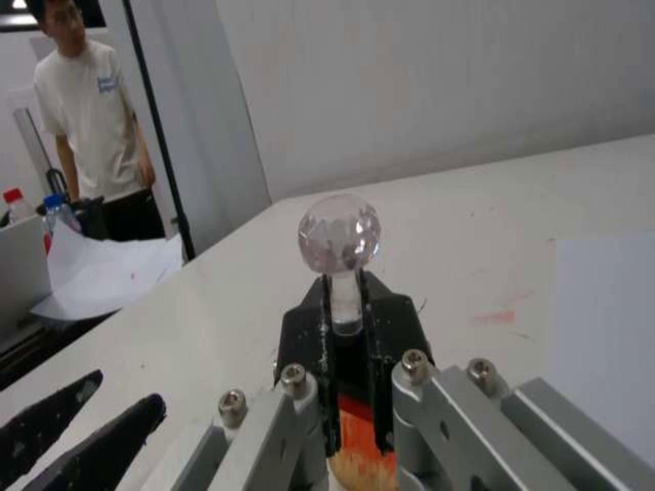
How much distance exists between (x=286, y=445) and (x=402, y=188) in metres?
0.49

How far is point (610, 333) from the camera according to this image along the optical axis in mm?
197

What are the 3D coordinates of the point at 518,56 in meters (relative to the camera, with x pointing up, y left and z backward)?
(0.194, -0.258, -0.445)

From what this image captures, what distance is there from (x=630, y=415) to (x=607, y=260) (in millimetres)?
125

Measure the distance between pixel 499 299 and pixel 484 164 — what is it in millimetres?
303

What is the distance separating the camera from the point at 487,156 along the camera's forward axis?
51.0 centimetres

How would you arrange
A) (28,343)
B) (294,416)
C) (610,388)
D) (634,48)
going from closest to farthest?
(294,416) → (610,388) → (634,48) → (28,343)

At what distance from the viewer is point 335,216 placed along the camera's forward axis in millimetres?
116

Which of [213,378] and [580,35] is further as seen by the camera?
[580,35]

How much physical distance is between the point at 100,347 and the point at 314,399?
38.6 cm

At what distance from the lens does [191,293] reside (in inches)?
16.65

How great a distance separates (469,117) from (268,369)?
1.384ft

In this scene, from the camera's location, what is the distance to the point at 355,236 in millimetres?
112

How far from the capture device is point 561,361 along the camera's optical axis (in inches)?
7.57

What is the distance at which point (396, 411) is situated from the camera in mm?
87

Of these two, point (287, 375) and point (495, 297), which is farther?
point (495, 297)

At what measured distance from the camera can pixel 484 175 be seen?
469 mm

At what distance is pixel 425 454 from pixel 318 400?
0.097 feet

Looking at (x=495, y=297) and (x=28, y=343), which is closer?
(x=495, y=297)

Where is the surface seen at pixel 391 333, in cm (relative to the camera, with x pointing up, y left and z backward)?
(-1.9, -1.9, -9.8)

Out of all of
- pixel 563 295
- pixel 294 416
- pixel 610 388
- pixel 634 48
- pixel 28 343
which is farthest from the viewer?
pixel 28 343

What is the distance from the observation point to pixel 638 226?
0.27 m

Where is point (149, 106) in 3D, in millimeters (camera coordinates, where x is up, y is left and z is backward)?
(283, 476, -878)
